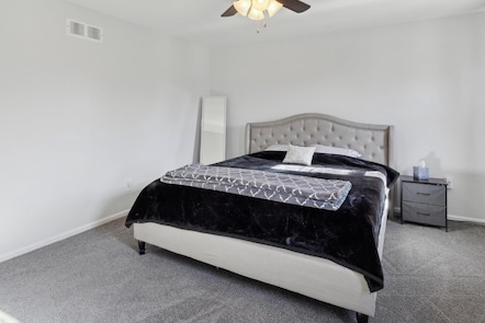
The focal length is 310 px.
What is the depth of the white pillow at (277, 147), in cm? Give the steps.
Edge pixels: (267, 147), (289, 148)
True size: about 32.2 cm
Size in the image = sqrt((289 - 267)^2 + (148 - 147)^2) = 22 px
Depth = focal length * true size / size in the image = 310 * 32.2 / 22 = 453.7 cm
